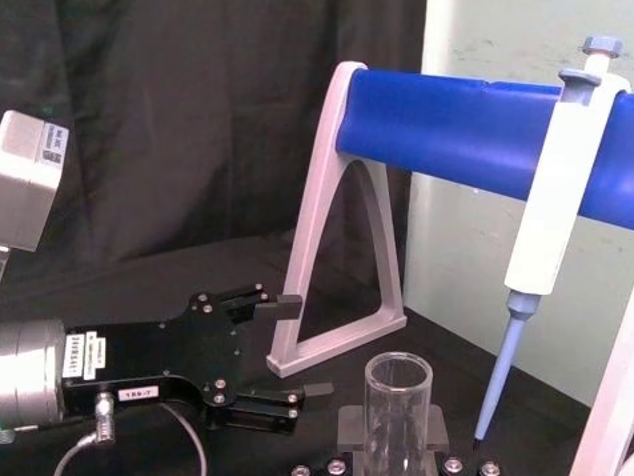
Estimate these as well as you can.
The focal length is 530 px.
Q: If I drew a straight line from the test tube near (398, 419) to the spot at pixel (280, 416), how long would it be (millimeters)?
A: 185
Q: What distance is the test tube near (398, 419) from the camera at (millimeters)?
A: 134
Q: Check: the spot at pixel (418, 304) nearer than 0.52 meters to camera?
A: No.
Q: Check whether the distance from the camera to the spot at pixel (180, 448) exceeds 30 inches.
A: No.
